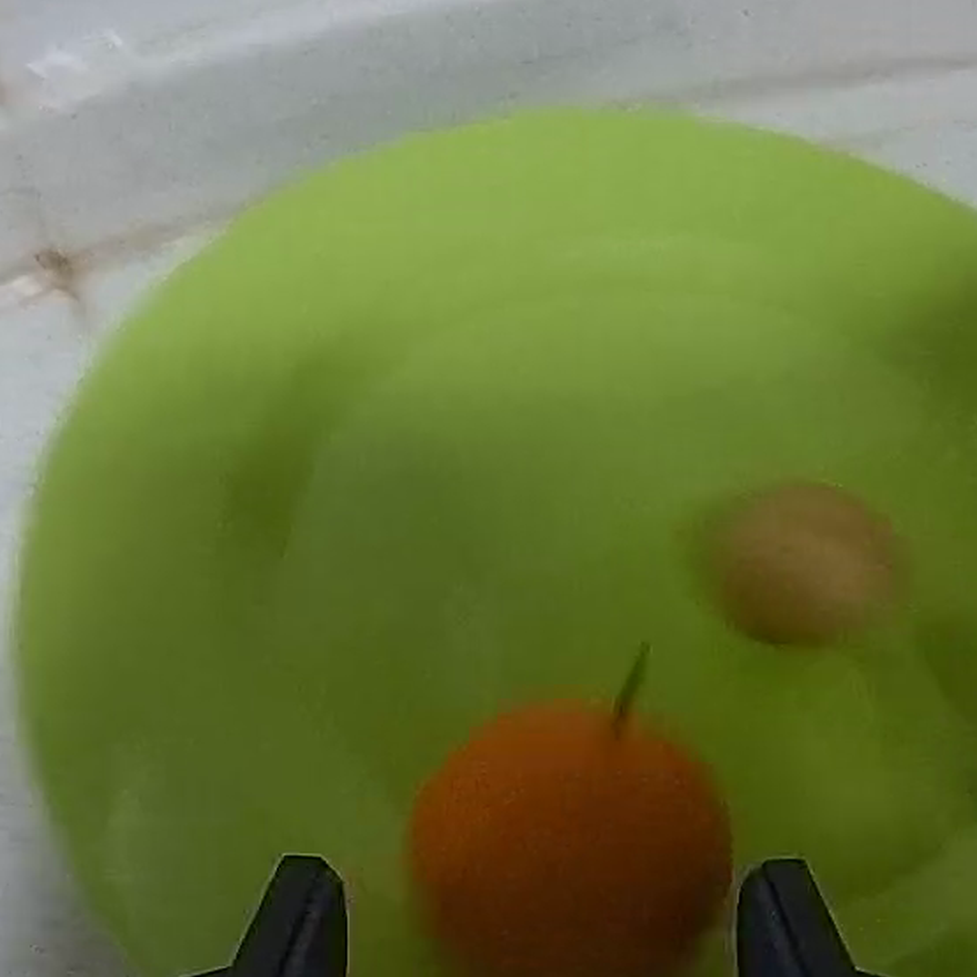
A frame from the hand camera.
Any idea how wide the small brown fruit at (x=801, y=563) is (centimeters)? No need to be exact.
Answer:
About 3 centimeters.
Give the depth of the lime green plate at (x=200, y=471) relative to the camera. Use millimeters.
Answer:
About 175 millimeters.
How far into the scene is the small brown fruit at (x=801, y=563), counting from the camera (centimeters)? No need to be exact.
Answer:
About 17 centimeters.
